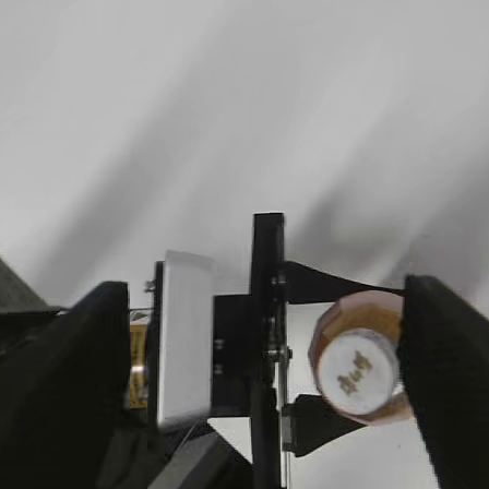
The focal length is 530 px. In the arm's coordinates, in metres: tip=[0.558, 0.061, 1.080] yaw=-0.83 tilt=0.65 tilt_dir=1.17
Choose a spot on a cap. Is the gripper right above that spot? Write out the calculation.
Cap: at (358, 370)
Spot straight below the gripper: (351, 304)
Gap right in the picture ≈ 0.009 m
Gap up in the picture ≈ -0.023 m
Picture right, in the arm's axes = (cos(yaw), sin(yaw)) = (cos(-0.83), sin(-0.83)) = (0.675, -0.738)
Picture up, in the arm's axes = (-sin(yaw), cos(yaw)) = (0.738, 0.675)
Move = gap right · picture right + gap up · picture up = 0.009 · (0.675, -0.738) + (-0.023) · (0.738, 0.675) = (-0.011, -0.022) m
Target = tip + move = (0.558, 0.061) + (-0.011, -0.022) = (0.547, 0.039) m
Distance to move = √((-0.011)² + (-0.022)²) = 0.025 m
Lined up (within 0.02 m)? 0.025 ≥ 0.02, so no
